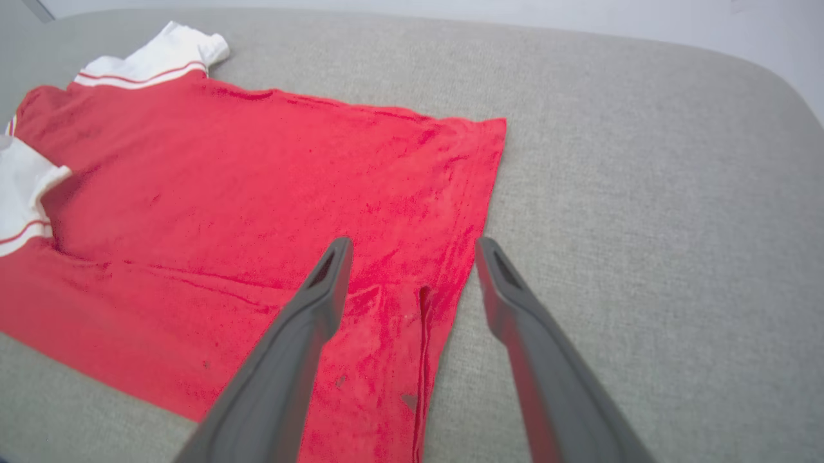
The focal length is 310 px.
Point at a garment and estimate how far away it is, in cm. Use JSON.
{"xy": [257, 193], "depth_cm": 22.1}
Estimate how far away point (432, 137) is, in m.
0.234
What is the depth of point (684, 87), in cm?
26.4
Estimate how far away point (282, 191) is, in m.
0.220
